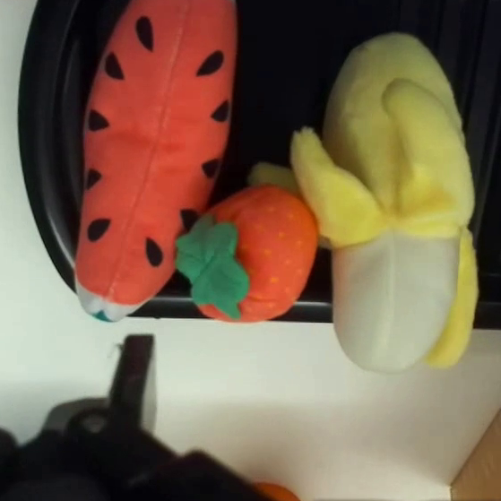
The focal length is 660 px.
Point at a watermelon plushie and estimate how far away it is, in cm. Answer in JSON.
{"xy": [158, 116], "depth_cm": 23.4}
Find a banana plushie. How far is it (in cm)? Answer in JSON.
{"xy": [381, 183], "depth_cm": 23.2}
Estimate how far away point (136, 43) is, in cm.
22.8
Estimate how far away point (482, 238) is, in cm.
30.2
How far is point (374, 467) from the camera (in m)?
0.346
